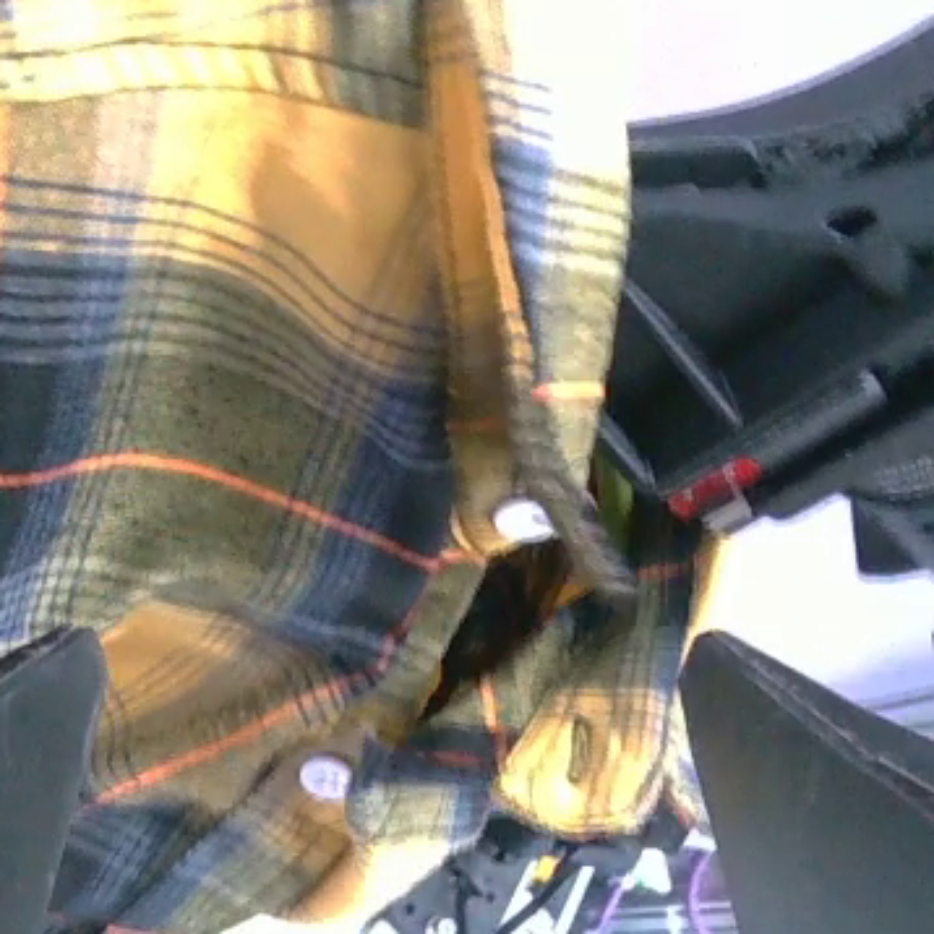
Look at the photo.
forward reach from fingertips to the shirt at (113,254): 0.045 m
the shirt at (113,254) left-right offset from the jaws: left 0.041 m
